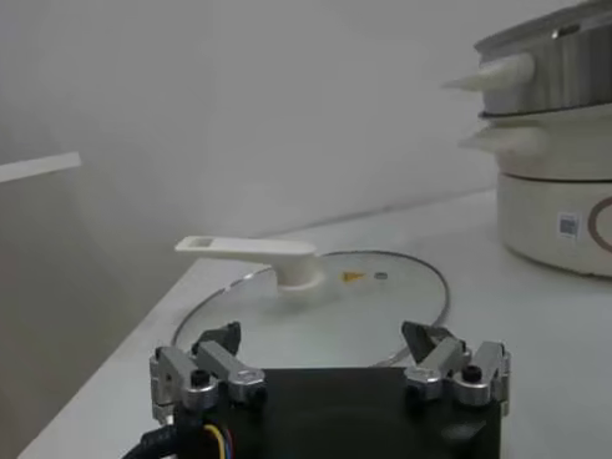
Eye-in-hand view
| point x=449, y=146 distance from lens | 70.5 centimeters |
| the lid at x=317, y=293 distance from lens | 43.4 centimeters |
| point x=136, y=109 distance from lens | 72.3 centimeters |
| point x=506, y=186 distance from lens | 42.7 centimeters |
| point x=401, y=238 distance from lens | 58.9 centimeters |
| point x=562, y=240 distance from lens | 36.9 centimeters |
